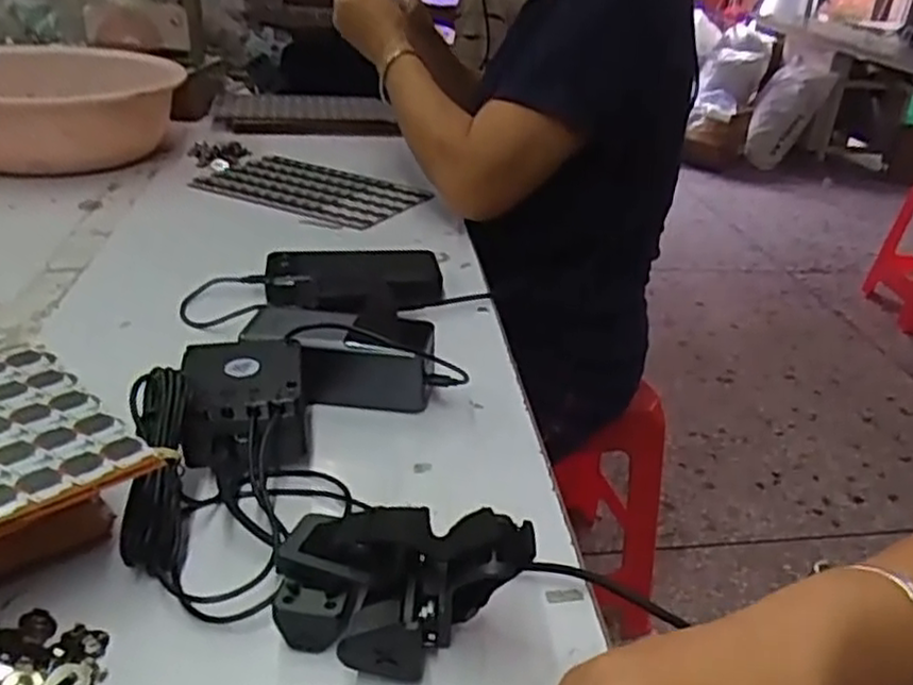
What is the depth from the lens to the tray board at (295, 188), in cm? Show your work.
Edges: (190, 183), (431, 199)
Real span parallel to the image plane: about 31.3 cm
Span in the image = sqrt((431 - 190)^2 + (199 - 183)^2) = 242 px
Focal length: about 760 px
Distance from the camera = focal length * real span / span in the image = 760 * 31.3 / 242 = 98.3 cm
